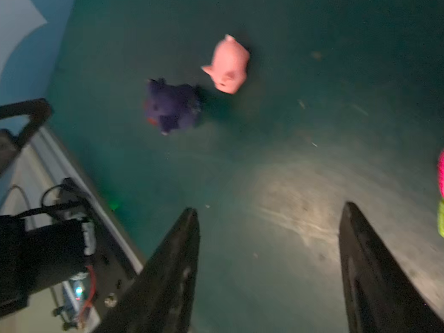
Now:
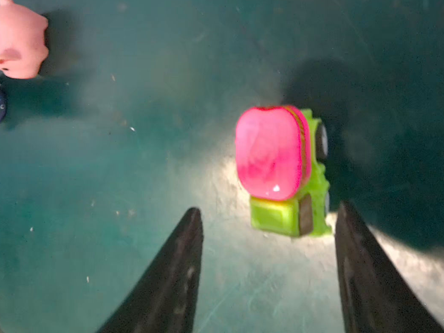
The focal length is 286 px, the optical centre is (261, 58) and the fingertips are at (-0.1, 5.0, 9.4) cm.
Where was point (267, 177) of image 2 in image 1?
out of view
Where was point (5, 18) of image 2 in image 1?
[230, 50]
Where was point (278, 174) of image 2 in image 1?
out of view
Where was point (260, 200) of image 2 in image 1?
out of view
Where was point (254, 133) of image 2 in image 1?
out of view
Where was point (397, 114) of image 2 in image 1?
out of view
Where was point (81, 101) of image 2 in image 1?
[265, 116]
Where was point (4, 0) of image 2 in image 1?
[230, 37]
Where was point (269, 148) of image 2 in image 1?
out of view
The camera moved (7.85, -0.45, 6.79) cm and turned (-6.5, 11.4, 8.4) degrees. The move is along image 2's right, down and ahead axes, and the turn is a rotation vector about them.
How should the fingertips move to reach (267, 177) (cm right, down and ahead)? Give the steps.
Match in image 1: out of view, so can't triangulate
Depth ≈ 9.1 cm
Right of the camera ≈ 0.2 cm
Down from the camera ≈ 3.6 cm
Offset = (right, down, depth) − fingertips = (0.2, 3.6, 9.1) − (-0.1, 5.0, 9.4) = (0.3, -1.4, -0.3) cm
Between the fingers? maybe
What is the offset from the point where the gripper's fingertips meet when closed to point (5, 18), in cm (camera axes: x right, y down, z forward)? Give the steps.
Match in image 1: (230, 50)
Lens distortion: small
Without the rotation = (230, 50) rotated by (6.5, -11.4, -8.4) degrees = (167, 25)
Parallax in x = 167 − 5 = 162 px
Pixels from centre = 167 − 261 = -94 px
Depth = (focal length × move right − pixels from centre × move ahead) ÷ parallax = (286 × 7.85 − (-94) × 6.79) ÷ 162 = (2245.1 − (-638.26)) ÷ 162 = 2883.36 ÷ 162 = 17.8 cm
Right of the camera ≈ -16.0 cm
Down from the camera ≈ -2.3 cm
Offset = (right, down, depth) − fingertips = (-16.0, -2.3, 17.8) − (-0.1, 5.0, 9.4) = (-15.9, -7.3, 8.4) cm
Between the fingers? no
